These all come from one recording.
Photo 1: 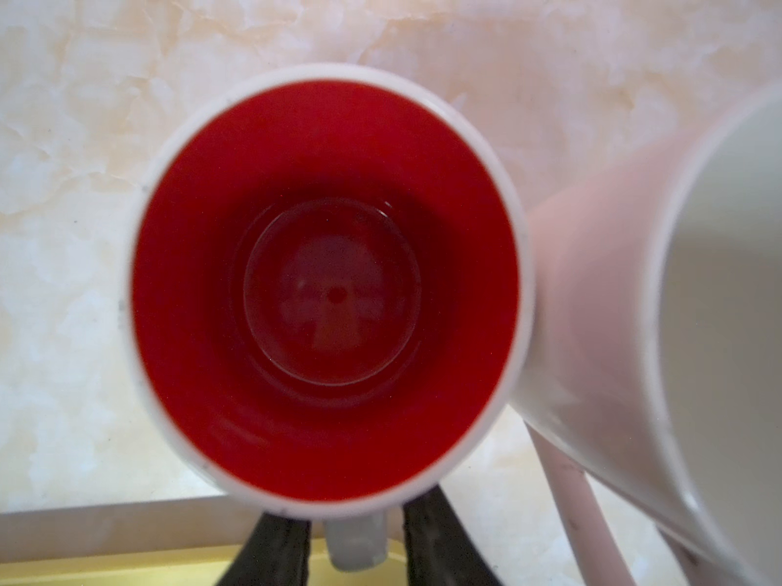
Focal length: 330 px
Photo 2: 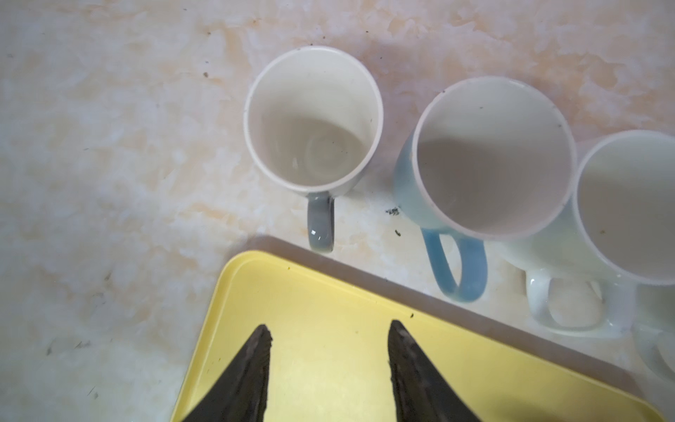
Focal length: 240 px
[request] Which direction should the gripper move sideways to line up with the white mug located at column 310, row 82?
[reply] left
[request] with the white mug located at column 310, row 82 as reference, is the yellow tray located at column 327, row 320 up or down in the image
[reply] down
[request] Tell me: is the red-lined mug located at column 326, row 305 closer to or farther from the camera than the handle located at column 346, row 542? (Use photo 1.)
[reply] farther
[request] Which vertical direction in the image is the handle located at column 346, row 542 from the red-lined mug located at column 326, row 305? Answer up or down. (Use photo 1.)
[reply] down
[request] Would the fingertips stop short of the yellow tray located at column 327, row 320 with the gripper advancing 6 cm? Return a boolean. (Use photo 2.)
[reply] True
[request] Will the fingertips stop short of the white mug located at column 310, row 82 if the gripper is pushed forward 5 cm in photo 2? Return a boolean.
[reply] True
